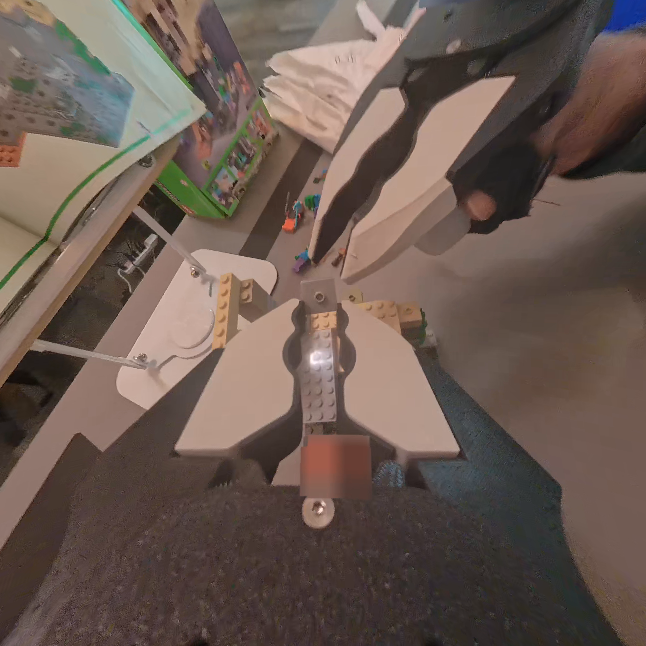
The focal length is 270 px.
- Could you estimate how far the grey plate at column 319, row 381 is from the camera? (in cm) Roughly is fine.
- around 14 centimetres
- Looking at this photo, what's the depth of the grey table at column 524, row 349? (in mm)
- around 245 millimetres
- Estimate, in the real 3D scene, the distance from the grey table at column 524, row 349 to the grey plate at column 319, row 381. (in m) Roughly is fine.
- around 0.21 metres
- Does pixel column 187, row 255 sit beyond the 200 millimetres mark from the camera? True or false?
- true
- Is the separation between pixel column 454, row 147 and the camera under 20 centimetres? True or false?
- true
